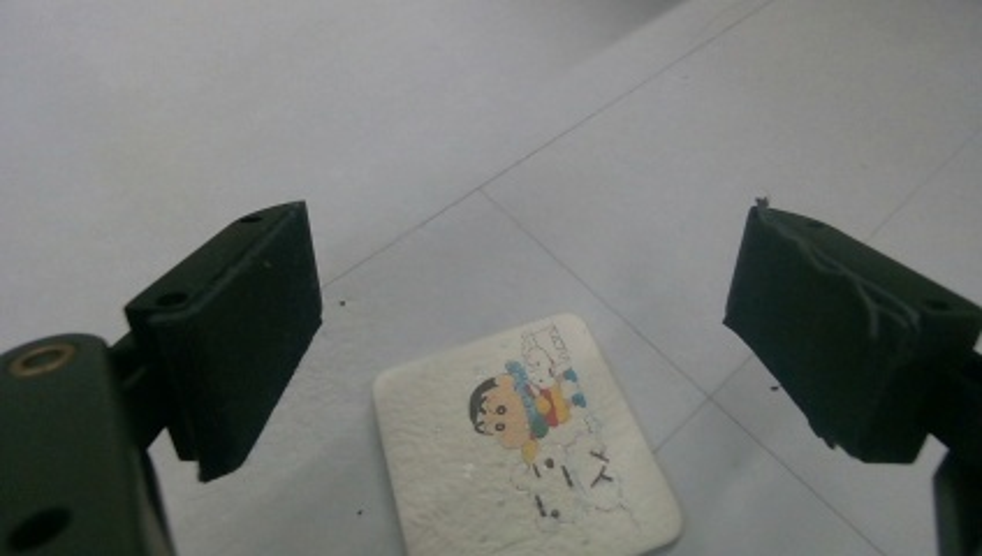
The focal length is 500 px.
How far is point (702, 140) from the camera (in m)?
0.17
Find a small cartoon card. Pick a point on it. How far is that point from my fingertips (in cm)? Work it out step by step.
Where the fingertips would meet: pixel (513, 256), depth ≈ 10.8 cm
Small cartoon card: pixel (526, 476), depth ≈ 11.4 cm
Ahead = object depth - fingertip depth = 11.4 - 10.8 = 0.6 cm
Right of the fingertips ≈ 0.3 cm
Down from the fingertips ≈ 5.0 cm
Total distance = sqrt(ahead^2 + right^2 + down^2) = sqrt(0.6^2 + 0.3^2 + 5.0^2) = 5.0 cm
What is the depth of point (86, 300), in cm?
15.2
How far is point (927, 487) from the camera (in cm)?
11.4
